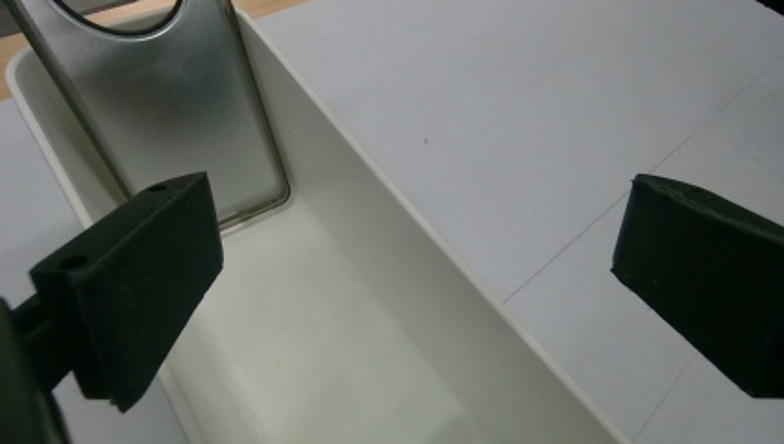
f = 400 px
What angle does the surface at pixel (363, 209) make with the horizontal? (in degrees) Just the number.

88

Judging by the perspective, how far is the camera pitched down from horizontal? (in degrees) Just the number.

59

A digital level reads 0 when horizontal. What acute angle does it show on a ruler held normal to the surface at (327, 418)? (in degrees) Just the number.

88

